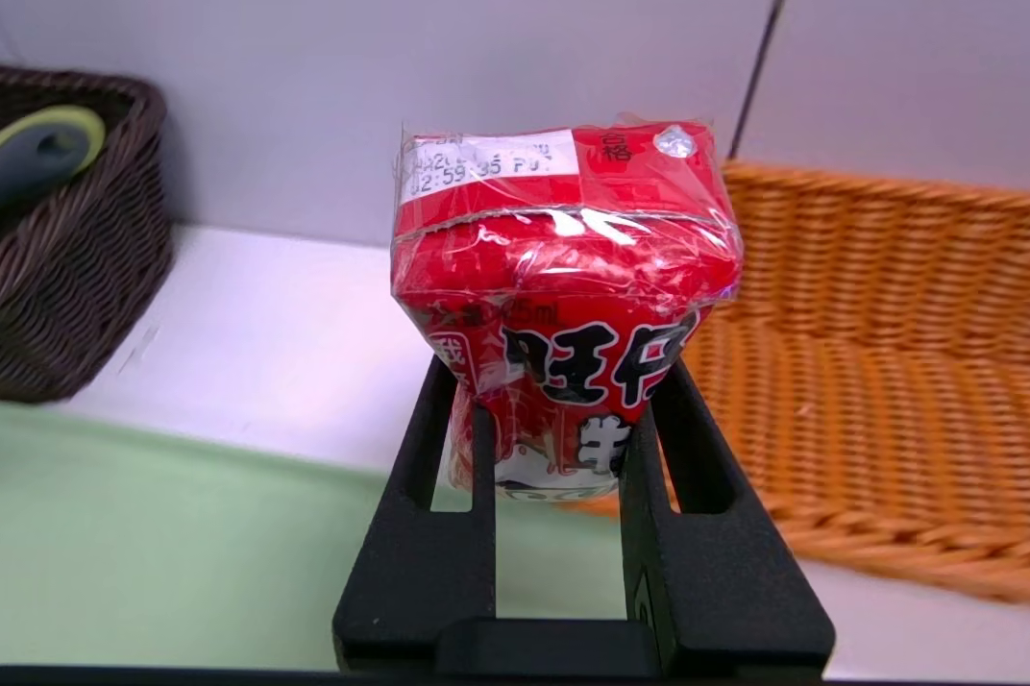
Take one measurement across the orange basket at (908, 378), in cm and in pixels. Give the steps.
Physical size ≈ 18.1 cm
Edges: (884, 575), (922, 181)
Apparent size = √((922 - 884)² + (575 - 181)²) = 396 px
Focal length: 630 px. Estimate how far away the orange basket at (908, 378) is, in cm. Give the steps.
Depth = focal length × physical size / apparent size = 630 × 18.1 / 396 = 28.8 cm
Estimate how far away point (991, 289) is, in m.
0.31
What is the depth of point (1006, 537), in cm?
25.9
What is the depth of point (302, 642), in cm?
25.3
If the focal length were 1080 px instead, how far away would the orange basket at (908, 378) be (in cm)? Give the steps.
Depth = focal length × physical size / apparent size = 1080 × 18.1 / 396 = 49.4 cm
